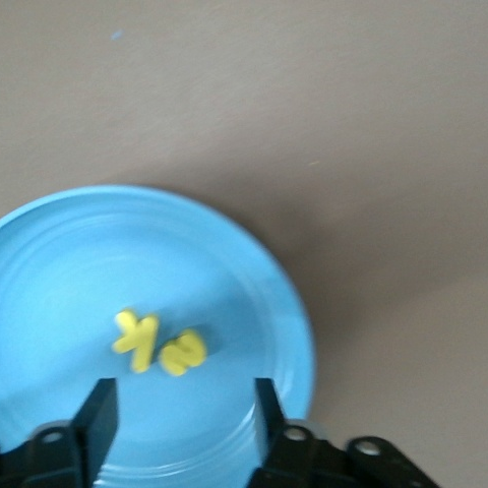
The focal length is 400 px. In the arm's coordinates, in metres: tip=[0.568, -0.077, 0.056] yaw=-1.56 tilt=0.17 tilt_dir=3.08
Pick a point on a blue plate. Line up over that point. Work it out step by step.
Blue plate: at (26, 330)
Where the gripper would land: (191, 337)
Gap right in the picture ≈ -0.091 m
Gap up in the picture ≈ 0.005 m
Picture right, in the arm's axes = (cos(yaw), sin(yaw)) = (cos(-1.56), sin(-1.56)) = (0.011, -1.000)
Picture up, in the arm's axes = (-sin(yaw), cos(yaw)) = (1.000, 0.011)
Move = gap right × picture right + gap up × picture up = -0.091 × (0.011, -1.000) + 0.005 × (1.000, 0.011) = (0.004, 0.091) m
Goal = tip + move = (0.568, -0.077) + (0.004, 0.091) = (0.572, 0.014) m
Distance to move = √(0.004² + 0.091²) = 0.091 m
Lined up before moving (within 0.02 m)? 0.091 ≥ 0.02, so no
